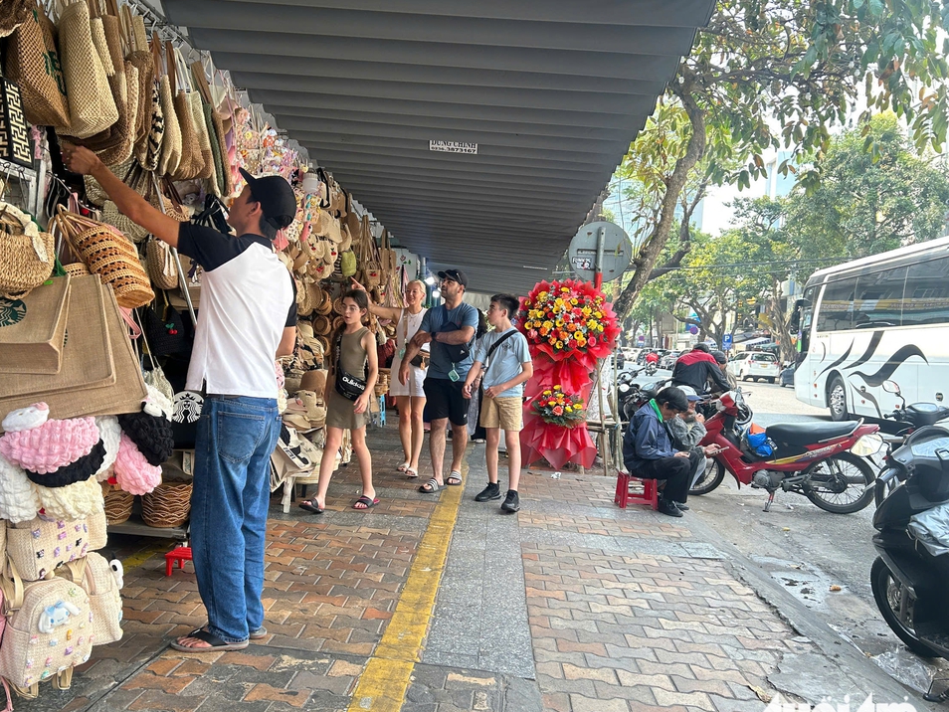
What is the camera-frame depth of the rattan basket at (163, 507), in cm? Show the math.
Edge pixels: (141, 504), (190, 504)
Real size across the line of sight ≈ 27.2 cm
Size in pixels = 190 - 141 = 49 px
Focal length ≈ 750 px
Distance = focal length · real size / size in pixels = 750 · 27.2 / 49 = 416.3 cm
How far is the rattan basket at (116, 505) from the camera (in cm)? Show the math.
Edge pixels: (108, 480), (108, 525)
Real size across the line of sight ≈ 24.5 cm
Size in pixels = 525 - 480 = 45 px
Distance = focal length · real size / size in pixels = 750 · 24.5 / 45 = 408.3 cm
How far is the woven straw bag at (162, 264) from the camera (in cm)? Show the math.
Edge pixels: (155, 238), (165, 289)
Real size across the line of sight ≈ 24.9 cm
Size in pixels = √((165 - 155)² + (289 - 238)²) = 52 px
Distance = focal length · real size / size in pixels = 750 · 24.9 / 52 = 359.1 cm
